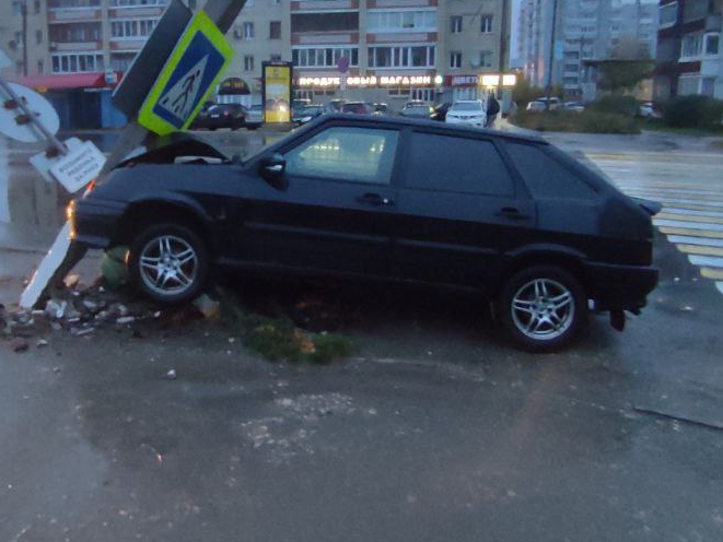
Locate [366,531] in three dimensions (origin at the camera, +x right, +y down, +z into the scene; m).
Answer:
(0.00, 1.10, 3.26)

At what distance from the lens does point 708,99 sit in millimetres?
38962

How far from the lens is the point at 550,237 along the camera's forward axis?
5.45 metres

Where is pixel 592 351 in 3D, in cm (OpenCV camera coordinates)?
(170, 58, 578)

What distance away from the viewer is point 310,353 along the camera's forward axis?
512cm

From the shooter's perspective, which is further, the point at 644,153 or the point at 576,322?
the point at 644,153

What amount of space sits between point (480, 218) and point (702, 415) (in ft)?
6.02

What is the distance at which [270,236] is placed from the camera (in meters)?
5.48

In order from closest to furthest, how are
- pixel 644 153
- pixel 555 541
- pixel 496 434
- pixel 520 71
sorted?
pixel 555 541, pixel 496 434, pixel 644 153, pixel 520 71

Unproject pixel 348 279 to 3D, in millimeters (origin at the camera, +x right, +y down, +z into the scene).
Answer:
(-120, 48, 5570)

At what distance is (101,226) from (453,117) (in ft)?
92.0

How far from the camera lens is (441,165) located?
5564mm

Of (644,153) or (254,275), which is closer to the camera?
(254,275)

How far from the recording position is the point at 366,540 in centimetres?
320

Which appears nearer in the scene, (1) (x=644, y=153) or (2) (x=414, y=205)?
(2) (x=414, y=205)

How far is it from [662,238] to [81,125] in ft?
127

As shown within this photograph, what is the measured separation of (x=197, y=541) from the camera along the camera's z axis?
3.07 meters

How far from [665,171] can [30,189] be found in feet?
49.5

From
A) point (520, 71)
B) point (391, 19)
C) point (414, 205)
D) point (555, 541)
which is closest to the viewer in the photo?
point (555, 541)

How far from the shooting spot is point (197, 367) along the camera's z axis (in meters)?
4.81

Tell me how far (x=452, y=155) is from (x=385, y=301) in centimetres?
139

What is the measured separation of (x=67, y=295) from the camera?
19.5 ft

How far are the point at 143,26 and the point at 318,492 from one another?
6469 centimetres
